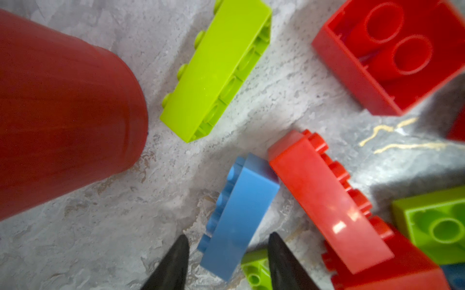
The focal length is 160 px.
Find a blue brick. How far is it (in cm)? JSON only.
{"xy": [239, 213], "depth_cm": 8.3}
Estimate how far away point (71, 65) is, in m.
0.08
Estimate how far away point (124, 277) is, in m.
0.16
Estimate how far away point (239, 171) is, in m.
0.08
